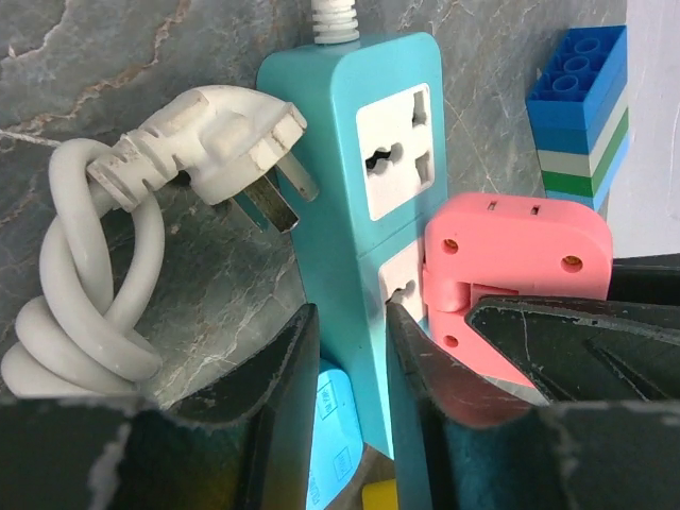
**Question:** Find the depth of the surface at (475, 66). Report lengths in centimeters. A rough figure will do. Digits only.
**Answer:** 21

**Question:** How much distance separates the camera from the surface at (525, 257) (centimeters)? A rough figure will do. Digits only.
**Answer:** 13

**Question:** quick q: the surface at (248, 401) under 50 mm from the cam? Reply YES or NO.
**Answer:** NO

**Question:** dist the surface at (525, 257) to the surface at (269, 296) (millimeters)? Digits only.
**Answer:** 83

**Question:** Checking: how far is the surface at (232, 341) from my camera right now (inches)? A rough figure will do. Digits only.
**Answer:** 6

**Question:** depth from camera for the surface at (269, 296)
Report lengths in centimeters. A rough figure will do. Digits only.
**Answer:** 16

